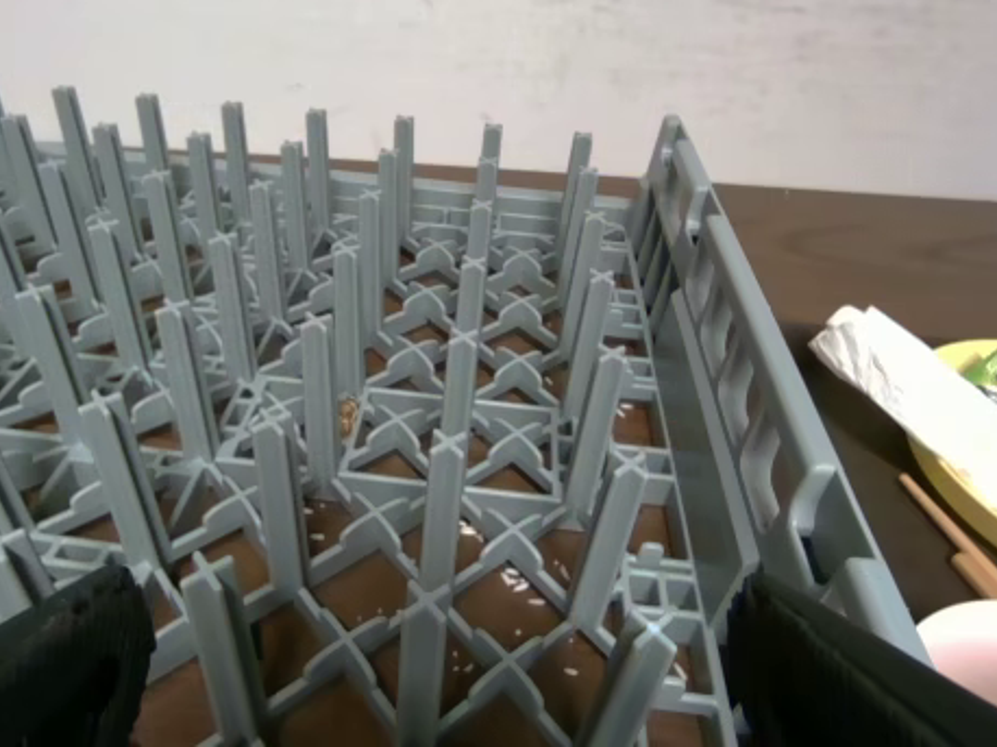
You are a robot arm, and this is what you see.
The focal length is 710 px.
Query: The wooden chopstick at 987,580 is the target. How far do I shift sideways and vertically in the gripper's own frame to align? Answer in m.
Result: Go 0.220 metres right and 0.132 metres down.
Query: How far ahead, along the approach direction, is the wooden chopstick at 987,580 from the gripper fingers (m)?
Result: 0.142 metres from the fingertips.
